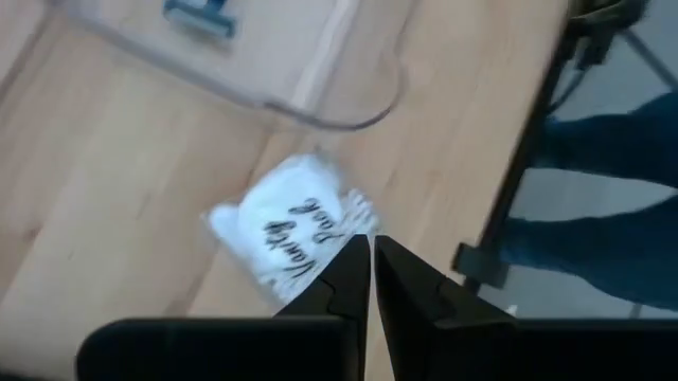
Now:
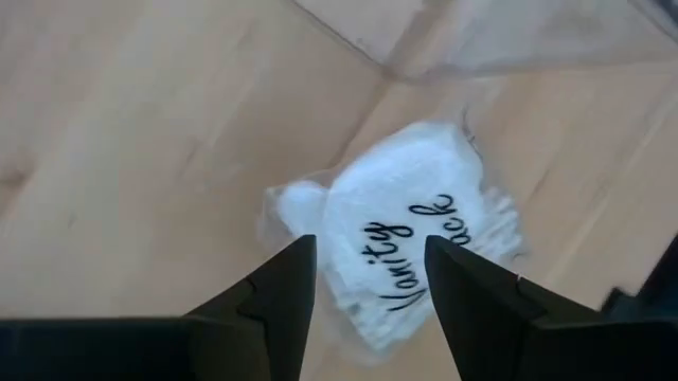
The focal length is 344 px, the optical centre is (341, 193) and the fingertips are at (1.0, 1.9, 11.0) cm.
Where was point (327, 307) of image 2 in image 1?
[253, 283]
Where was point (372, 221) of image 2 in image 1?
[269, 222]
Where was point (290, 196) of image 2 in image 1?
[217, 215]
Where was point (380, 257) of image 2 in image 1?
[278, 244]
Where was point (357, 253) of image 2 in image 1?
[263, 244]
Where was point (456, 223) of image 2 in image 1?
[322, 215]
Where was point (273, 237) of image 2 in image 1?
[210, 241]
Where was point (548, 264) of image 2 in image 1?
[408, 233]
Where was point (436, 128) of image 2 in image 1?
[300, 159]
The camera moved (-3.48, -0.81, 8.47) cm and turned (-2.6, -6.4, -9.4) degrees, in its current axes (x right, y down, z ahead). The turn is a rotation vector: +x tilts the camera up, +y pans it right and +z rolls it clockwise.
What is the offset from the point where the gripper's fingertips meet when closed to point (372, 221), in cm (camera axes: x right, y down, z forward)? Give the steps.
Match in image 1: (269, 222)
Lens distortion: small
Without the rotation = (269, 222) rotated by (2.6, 6.4, 9.4) degrees = (306, 197)
Parallax in x = 306 - 372 = -66 px
Pixels from centre = 306 - 341 = -35 px
Depth = (focal length * move right - pixels from centre * move ahead) / parallax = (344 * (-3.48) - (-35) * 8.47) / (-66) = (-1197.12 - (-296.45)) / (-66) = -900.67 / (-66) = 13.6 cm
Right of the camera = (x - centre x) * depth / focal length = (372 - 341) * 13.6 / 344 = 1.2 cm
Down from the camera = (y - centre y) * depth / focal length = (221 - 193) * 13.6 / 344 = 1.1 cm
Offset = (right, down, depth) - fingertips = (1.2, 1.1, 13.6) - (1.0, 1.9, 11.0) = (0.2, -0.8, 2.6) cm
Between the fingers? no
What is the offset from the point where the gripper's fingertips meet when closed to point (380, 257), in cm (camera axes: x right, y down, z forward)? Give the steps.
Match in image 1: (278, 244)
Lens distortion: small
Without the rotation = (278, 244) rotated by (2.6, 6.4, 9.4) degrees = (311, 220)
Parallax in x = 311 - 380 = -69 px
Pixels from centre = 311 - 341 = -30 px
Depth = (focal length * move right - pixels from centre * move ahead) / parallax = (344 * (-3.48) - (-30) * 8.47) / (-69) = (-1197.12 - (-254.1)) / (-69) = -943.02 / (-69) = 13.7 cm
Right of the camera = (x - centre x) * depth / focal length = (380 - 341) * 13.7 / 344 = 1.6 cm
Down from the camera = (y - centre y) * depth / focal length = (257 - 193) * 13.7 / 344 = 2.5 cm
Offset = (right, down, depth) - fingertips = (1.6, 2.5, 13.7) - (1.0, 1.9, 11.0) = (0.6, 0.6, 2.7) cm
Between the fingers? no
